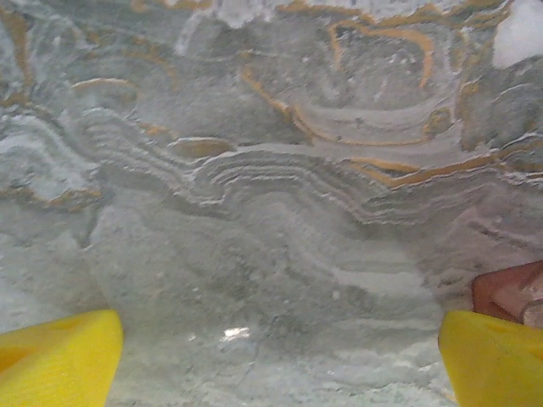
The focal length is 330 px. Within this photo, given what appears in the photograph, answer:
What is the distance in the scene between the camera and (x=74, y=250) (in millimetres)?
92

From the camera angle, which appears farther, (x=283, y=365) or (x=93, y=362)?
(x=283, y=365)

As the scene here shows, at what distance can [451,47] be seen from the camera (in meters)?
0.090

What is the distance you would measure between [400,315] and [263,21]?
3.64 inches

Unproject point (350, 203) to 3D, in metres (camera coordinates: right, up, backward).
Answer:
(0.021, 0.000, -0.095)

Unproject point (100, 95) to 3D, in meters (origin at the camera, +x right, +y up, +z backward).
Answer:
(-0.045, 0.028, -0.086)

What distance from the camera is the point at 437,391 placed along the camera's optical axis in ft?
0.350

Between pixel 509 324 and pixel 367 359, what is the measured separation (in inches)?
1.63

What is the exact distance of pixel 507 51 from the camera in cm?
9.1

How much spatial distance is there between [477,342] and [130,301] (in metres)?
0.091

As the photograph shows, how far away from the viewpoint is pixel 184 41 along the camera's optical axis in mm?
85

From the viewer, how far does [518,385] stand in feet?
0.216

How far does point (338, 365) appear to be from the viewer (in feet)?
0.337

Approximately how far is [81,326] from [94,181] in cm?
3.7

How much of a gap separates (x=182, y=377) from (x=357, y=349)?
5.4cm

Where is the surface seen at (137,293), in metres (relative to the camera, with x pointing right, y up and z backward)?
(-0.039, -0.026, -0.095)

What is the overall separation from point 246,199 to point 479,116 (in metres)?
0.070

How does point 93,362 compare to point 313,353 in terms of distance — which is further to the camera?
point 313,353

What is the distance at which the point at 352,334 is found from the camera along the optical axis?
101mm

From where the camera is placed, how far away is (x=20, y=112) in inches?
3.34
